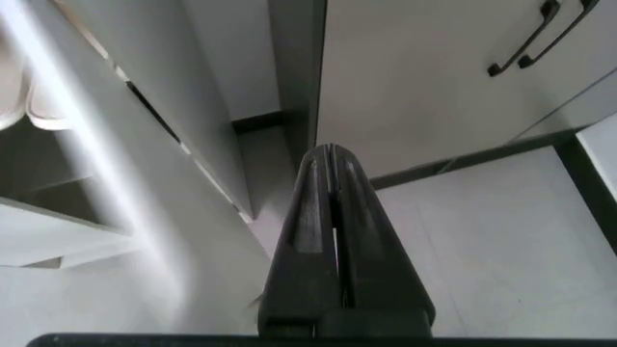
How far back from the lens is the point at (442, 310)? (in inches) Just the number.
35.6

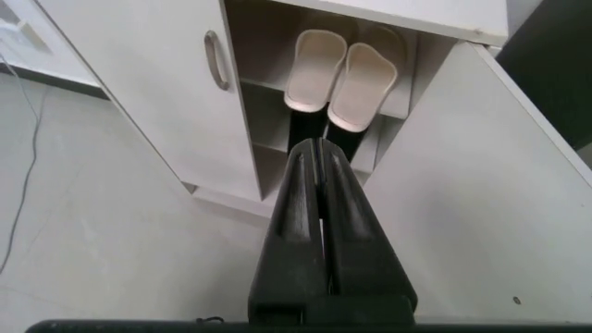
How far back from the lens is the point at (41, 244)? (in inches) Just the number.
39.5

